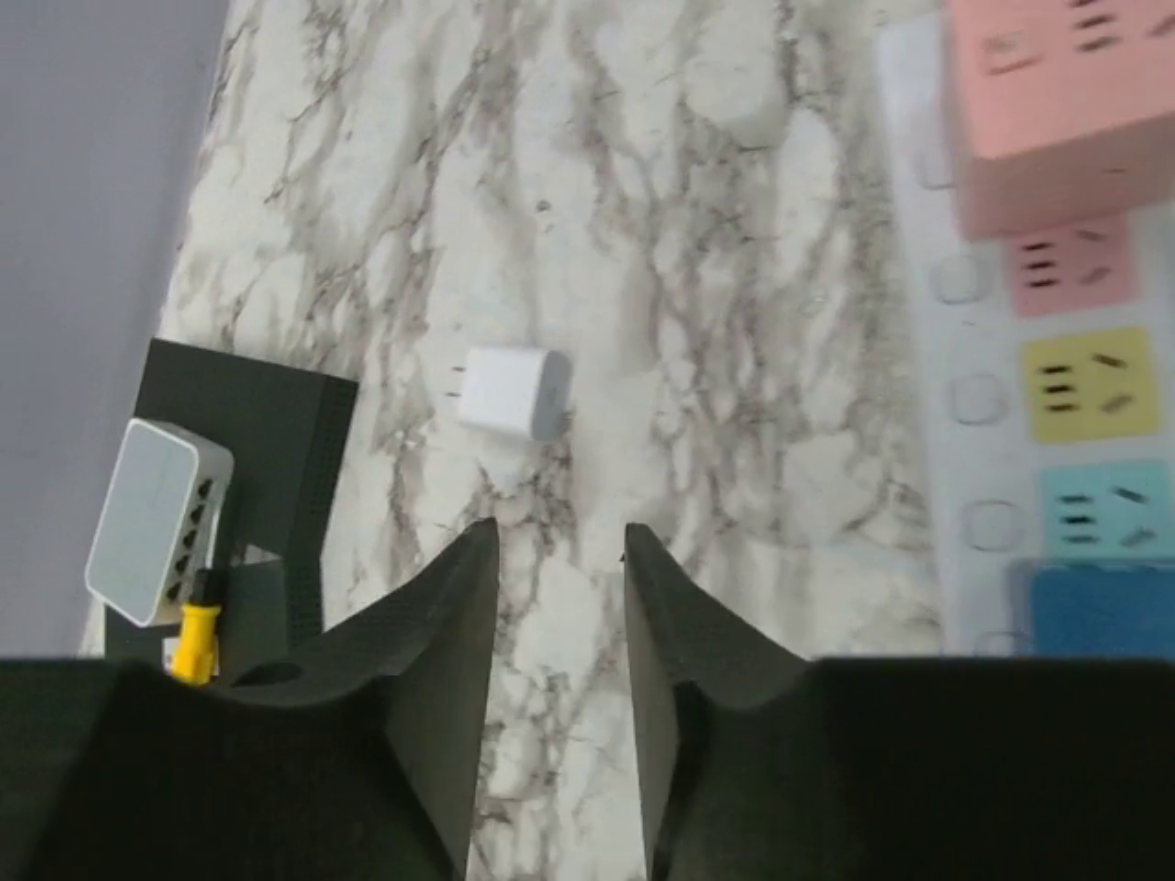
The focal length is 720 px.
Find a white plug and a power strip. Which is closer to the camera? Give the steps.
White plug: at (516, 390), depth ≈ 33.0 cm
Power strip: at (169, 485), depth ≈ 39.0 cm
Compare the depths: 33.0 < 39.0
Answer: white plug
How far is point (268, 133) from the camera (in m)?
0.458
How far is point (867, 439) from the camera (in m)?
0.280
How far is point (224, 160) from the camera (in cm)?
47.5
